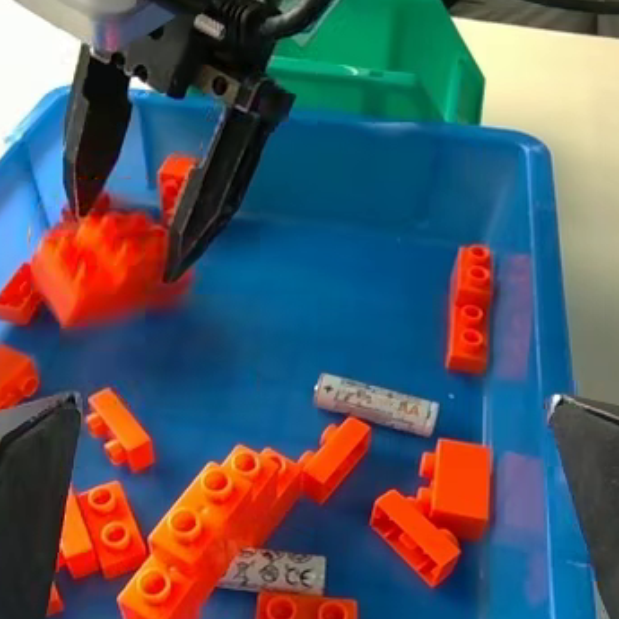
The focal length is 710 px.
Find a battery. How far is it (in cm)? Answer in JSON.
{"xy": [390, 408], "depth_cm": 26.4}
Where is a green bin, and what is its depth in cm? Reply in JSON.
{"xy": [386, 56], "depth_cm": 37.7}
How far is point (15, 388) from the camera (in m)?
0.271
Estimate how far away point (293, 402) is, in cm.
27.9
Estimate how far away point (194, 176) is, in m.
0.269
